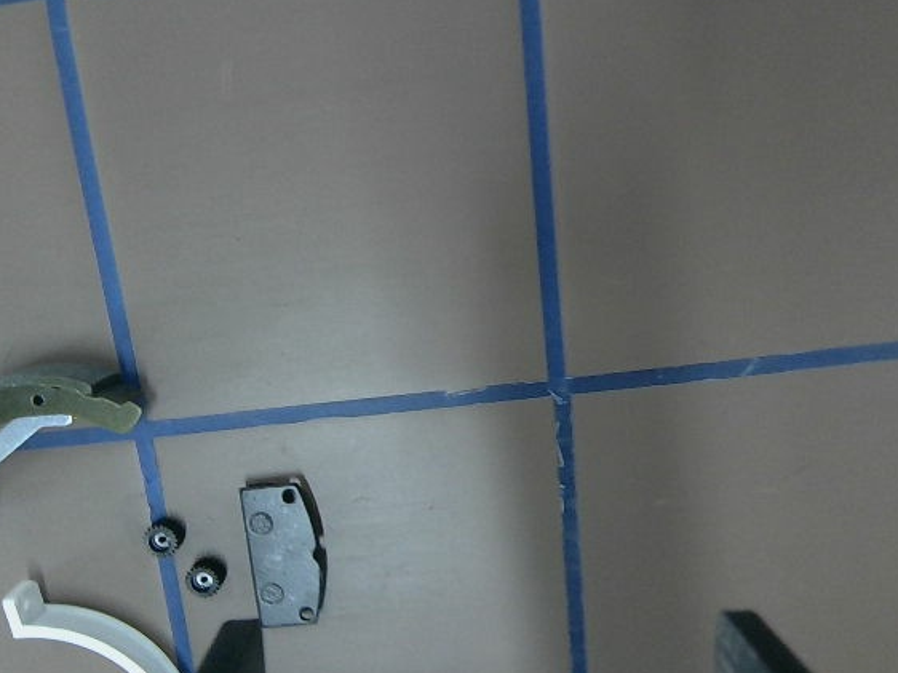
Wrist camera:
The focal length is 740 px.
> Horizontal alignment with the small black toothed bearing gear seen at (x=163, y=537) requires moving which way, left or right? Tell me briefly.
Hmm, left.
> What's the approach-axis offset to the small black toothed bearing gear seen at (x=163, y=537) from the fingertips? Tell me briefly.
266 mm or so.
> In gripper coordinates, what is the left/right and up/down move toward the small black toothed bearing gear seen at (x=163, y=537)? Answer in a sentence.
Move 168 mm to the left and 74 mm down.
